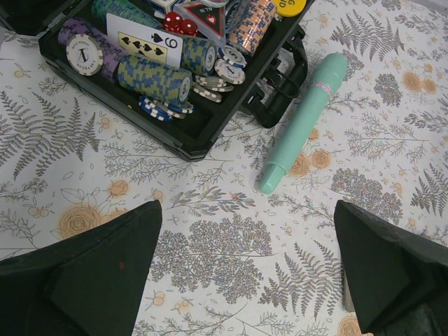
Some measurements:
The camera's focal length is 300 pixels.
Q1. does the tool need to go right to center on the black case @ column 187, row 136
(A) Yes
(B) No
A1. (B)

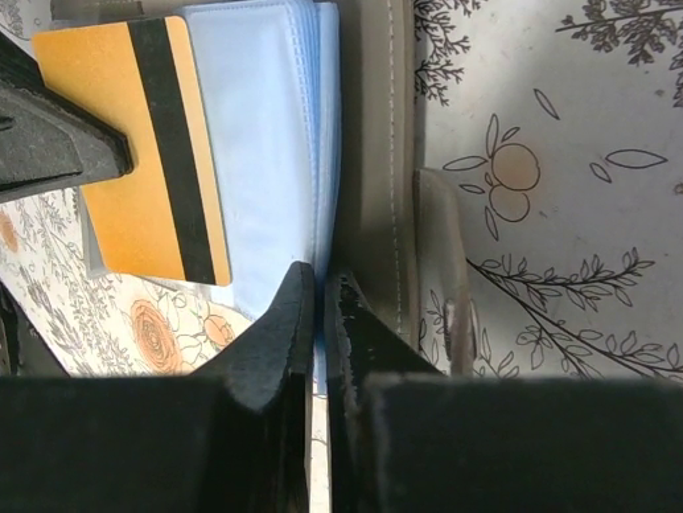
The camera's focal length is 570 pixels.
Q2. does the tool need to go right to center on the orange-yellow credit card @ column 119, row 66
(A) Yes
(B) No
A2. (B)

